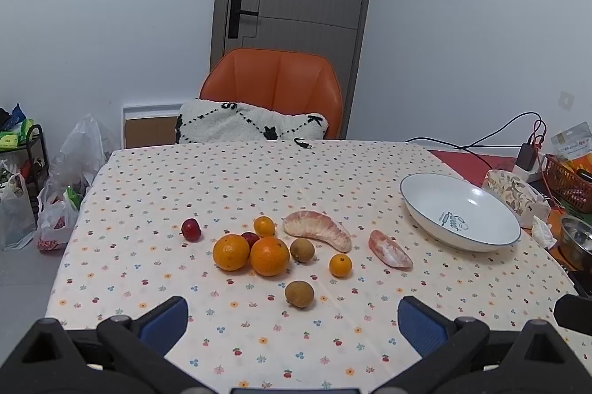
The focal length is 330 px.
Query: Panning which way, right or left, would be a mistake if you want the white plate at 452,210 centred in the shot?
Result: left
Query: To slip past the white plate at 452,210 without contact, should the gripper travel along the right or left part of the frame?
Result: left
